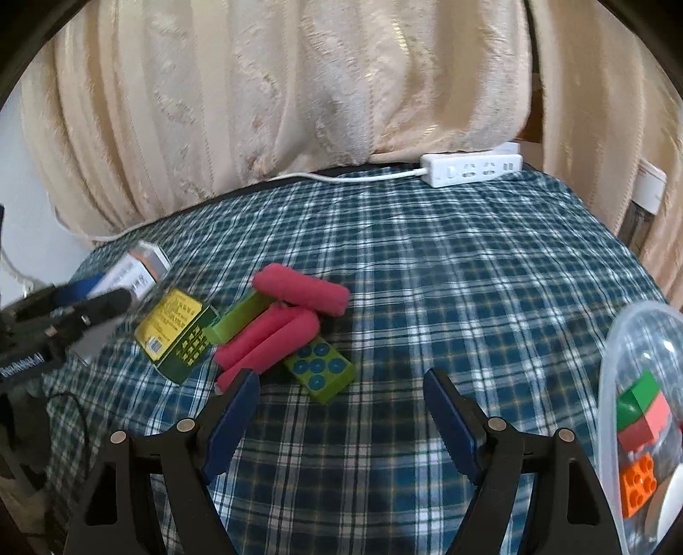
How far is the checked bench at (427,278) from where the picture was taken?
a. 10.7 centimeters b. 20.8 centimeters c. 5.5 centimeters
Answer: b
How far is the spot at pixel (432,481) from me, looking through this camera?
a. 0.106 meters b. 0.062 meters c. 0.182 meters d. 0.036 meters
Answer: a
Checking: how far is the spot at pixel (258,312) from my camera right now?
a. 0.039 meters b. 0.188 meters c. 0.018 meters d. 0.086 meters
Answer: b
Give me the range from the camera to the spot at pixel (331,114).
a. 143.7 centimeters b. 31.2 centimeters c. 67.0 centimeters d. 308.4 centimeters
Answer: b
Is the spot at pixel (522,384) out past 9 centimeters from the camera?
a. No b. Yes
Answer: b
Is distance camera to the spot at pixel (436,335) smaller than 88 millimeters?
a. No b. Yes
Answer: a
